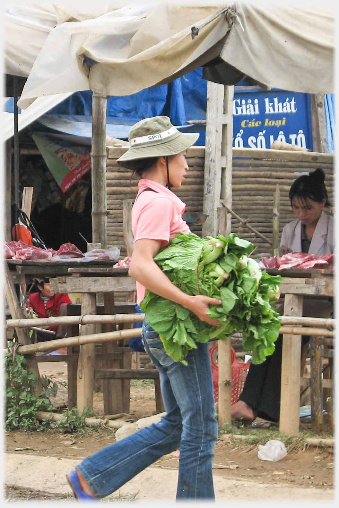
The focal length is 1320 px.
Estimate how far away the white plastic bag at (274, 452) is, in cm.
948.4
